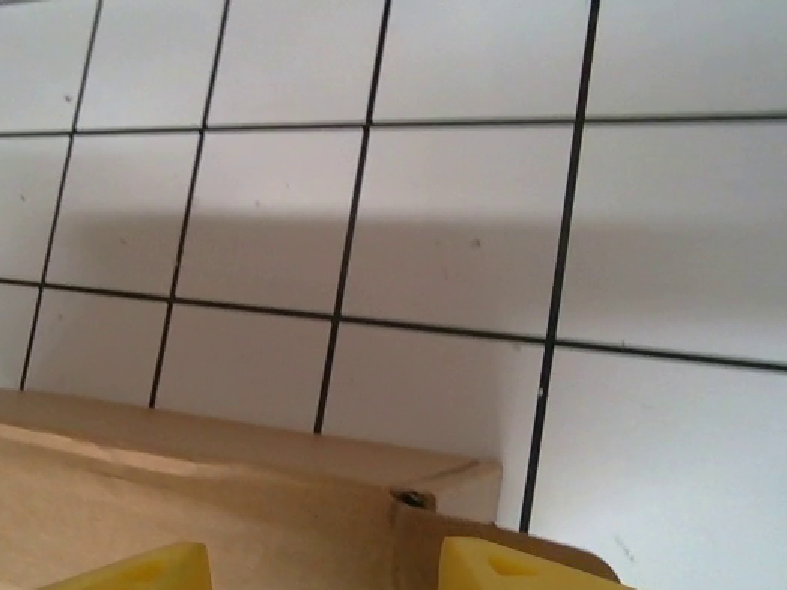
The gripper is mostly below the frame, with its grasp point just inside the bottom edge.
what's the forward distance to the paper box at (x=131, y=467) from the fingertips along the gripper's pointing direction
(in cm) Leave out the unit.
5.2
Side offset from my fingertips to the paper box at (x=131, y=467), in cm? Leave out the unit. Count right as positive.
-4.7
